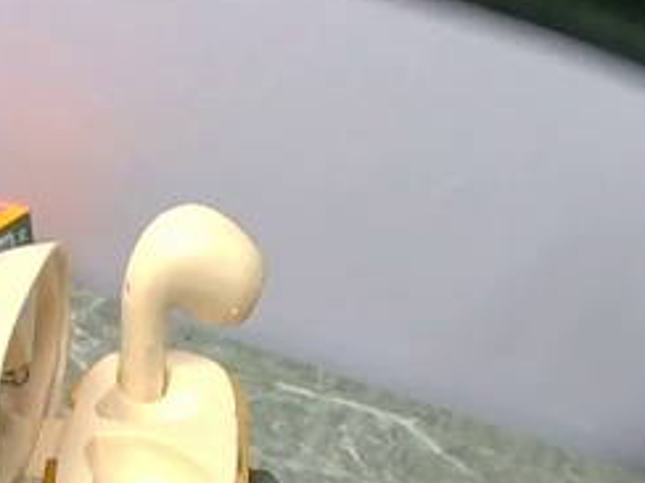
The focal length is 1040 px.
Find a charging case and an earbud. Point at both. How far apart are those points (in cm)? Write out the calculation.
Charging case: pixel (141, 481), depth ≈ 12.1 cm
Earbud: pixel (194, 262), depth ≈ 13.7 cm
Gap in the image plane ≈ 2.8 cm
Depth gap = 13.7 - 12.1 = 1.6 cm
Straight-line distance = √(gap in the image plane² + depth gap²) = √(2.8² + 1.6²) = 3.2 cm
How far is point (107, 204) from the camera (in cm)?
85.7
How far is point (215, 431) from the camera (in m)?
0.13
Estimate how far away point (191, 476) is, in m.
0.12
